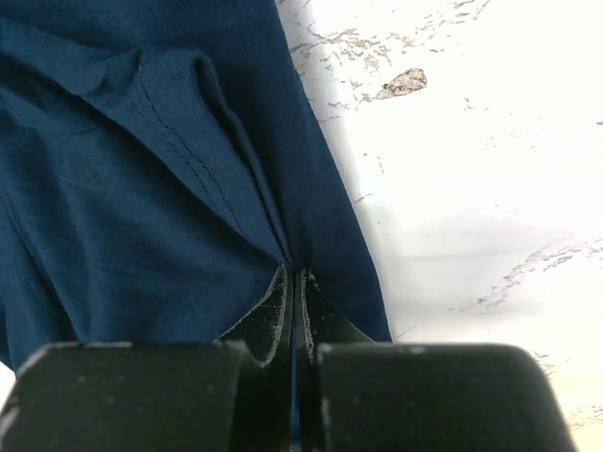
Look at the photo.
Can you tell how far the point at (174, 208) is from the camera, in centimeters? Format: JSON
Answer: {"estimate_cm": 13.8}
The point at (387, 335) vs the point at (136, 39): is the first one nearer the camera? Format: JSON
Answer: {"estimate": false}
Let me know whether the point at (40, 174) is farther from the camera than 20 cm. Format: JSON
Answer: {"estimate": false}
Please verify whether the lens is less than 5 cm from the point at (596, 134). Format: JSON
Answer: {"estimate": false}
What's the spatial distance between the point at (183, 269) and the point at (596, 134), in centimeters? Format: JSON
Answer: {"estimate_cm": 15.3}
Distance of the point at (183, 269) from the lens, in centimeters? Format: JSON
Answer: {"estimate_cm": 15.2}
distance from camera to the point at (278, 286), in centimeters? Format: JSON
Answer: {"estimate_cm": 12.2}
